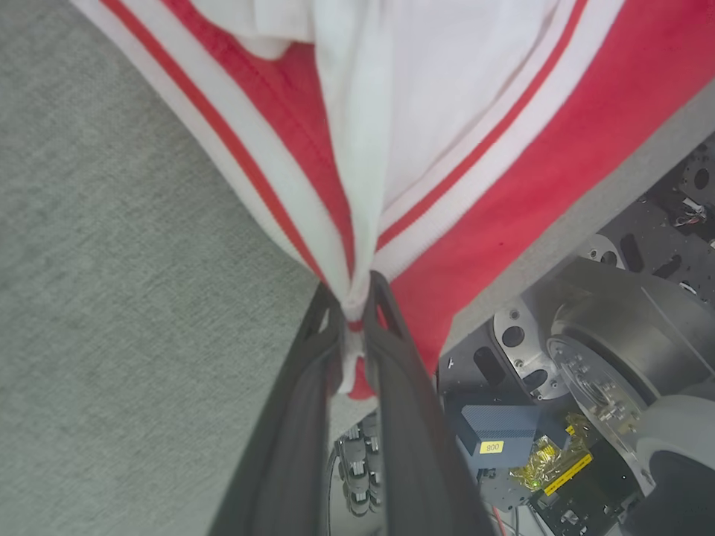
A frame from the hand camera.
[INFO] pixel (652, 166) distance from viewpoint: 157 millimetres
[INFO] depth of pixel (205, 254): 117 millimetres
[INFO] true distance pixel (61, 373) to pixel (216, 489): 75 millimetres
